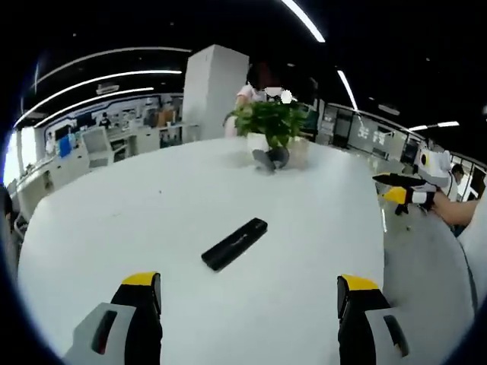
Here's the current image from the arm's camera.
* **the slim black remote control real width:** 1.6 inches
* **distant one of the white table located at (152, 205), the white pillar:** the white pillar
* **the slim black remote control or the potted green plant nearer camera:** the slim black remote control
